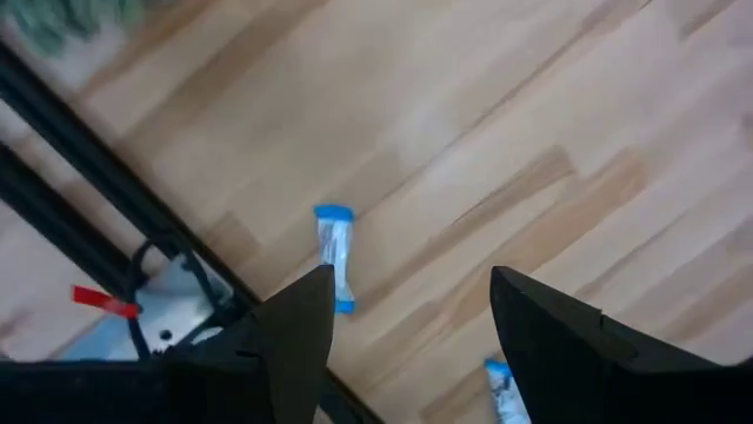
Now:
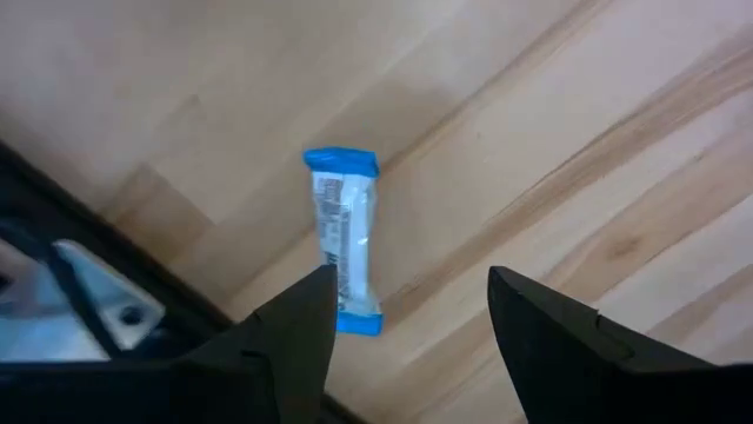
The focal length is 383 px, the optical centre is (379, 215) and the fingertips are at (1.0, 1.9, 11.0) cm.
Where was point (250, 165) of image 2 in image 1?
[284, 213]
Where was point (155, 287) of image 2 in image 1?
[229, 281]
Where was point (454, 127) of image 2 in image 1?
[398, 194]
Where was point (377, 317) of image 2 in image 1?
[350, 302]
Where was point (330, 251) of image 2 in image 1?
[326, 262]
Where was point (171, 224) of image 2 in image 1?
[239, 245]
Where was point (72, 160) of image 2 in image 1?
[193, 209]
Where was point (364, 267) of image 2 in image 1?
[344, 272]
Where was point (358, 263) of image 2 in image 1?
[340, 269]
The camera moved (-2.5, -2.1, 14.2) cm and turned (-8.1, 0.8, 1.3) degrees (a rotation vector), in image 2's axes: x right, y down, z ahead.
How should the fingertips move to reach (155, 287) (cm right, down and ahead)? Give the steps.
Match in image 1: (229, 281)
Lens distortion: small
With the camera's turn undone = (229, 281) rotated by (8.1, -0.8, -1.3) degrees = (226, 230)
Disparity in x = 226 − 155 = 71 px
Pixels from centre = 226 − 379 = -153 px
Depth = (focal length × move right − pixels from centre × move ahead) / disparity = (383 × (-2.5) − (-153) × 14.2) / 71 = (-957.5 − (-2172.6)) / 71 = 1215.1 / 71 = 17.1 cm
Right of the camera ≈ -10.2 cm
Down from the camera ≈ 3.2 cm
Offset = (right, down, depth) − fingertips = (-10.2, 3.2, 17.1) − (1.0, 1.9, 11.0) = (-11.2, 1.3, 6.1) cm
If I closed now, would that point be between the fingertips? no
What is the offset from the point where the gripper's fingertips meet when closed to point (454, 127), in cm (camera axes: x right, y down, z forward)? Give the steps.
Match in image 1: (398, 194)
Lens distortion: small
With the camera's turn undone = (398, 194) rotated by (8.1, -0.8, -1.3) degrees = (392, 139)
Disparity in x = 392 − 454 = -62 px
Pixels from centre = 392 − 379 = 13 px
Depth = (focal length × move right − pixels from centre × move ahead) / disparity = (383 × (-2.5) − 13 × 14.2) / (-62) = (-957.5 − 184.6) / (-62) = -1142.1 / (-62) = 18.4 cm
Right of the camera = (x − centre x) × depth / focal length = (454 − 379) × 18.4 / 383 = 3.6 cm
Down from the camera = (y − centre y) × depth / focal length = (127 − 215) × 18.4 / 383 = -4.2 cm
Offset = (right, down, depth) − fingertips = (3.6, -4.2, 18.4) − (1.0, 1.9, 11.0) = (2.6, -6.1, 7.4) cm
If I closed now, would that point be between the fingertips? no
